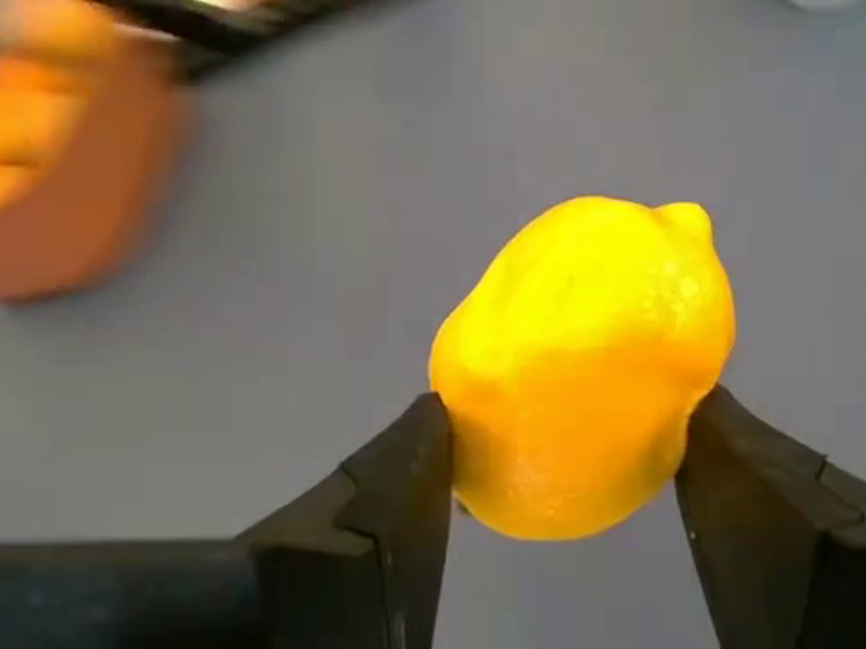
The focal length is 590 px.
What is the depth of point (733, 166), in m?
0.261
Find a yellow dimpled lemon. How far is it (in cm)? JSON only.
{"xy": [583, 343], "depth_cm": 9.0}
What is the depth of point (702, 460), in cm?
8.4
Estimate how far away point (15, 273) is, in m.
0.337
